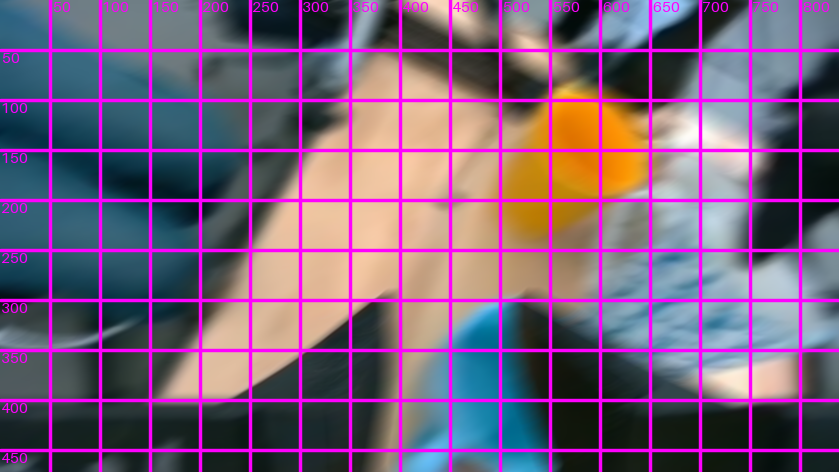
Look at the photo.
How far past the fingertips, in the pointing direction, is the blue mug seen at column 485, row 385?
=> about 0.147 meters
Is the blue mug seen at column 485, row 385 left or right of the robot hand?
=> right
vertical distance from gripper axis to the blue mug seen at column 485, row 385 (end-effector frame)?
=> down 0.144 meters
